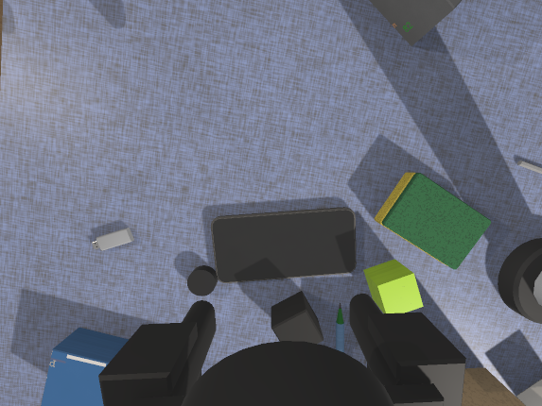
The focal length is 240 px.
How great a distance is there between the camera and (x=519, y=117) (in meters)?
0.228

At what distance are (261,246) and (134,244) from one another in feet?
0.419

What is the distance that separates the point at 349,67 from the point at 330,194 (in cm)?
12.1

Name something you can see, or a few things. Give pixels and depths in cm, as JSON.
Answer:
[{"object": "pen", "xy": [340, 330], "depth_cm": 25.3}, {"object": "cube", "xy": [295, 320], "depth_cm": 22.1}, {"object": "plug", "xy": [113, 239], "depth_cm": 24.4}, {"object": "block", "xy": [393, 287], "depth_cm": 21.7}, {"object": "cap", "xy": [202, 280], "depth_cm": 24.3}, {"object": "sponge", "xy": [432, 219], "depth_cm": 21.9}]

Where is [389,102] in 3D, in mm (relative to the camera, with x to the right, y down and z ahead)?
(114, -97, 228)

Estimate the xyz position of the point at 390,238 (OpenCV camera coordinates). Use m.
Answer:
(0.125, 0.038, 0.247)

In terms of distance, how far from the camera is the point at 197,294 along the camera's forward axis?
24.5cm

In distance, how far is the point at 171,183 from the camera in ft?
0.792

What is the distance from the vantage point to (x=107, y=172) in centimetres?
24.0

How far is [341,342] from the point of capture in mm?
254

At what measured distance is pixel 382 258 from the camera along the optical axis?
25.0 cm

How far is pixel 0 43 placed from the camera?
88.1 centimetres

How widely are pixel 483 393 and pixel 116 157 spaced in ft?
1.432

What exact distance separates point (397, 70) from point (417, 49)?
26mm

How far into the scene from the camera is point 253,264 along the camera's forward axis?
24.4cm
